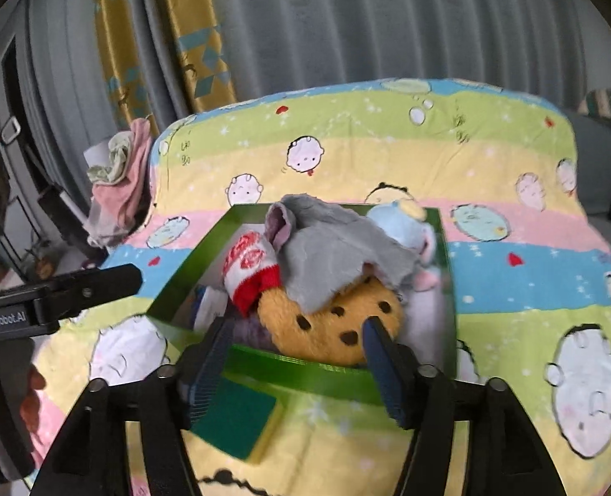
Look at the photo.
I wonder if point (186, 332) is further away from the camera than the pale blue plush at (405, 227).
no

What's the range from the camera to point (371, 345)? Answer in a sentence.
The distance between the lens and point (371, 345) is 10.2 cm.

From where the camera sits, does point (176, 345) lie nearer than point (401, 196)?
yes

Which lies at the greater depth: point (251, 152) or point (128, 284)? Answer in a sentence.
In terms of distance to the camera, between point (251, 152) and point (128, 284) the larger belongs to point (251, 152).

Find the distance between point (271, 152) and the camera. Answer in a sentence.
The distance from the camera to point (271, 152) is 47.5 cm.

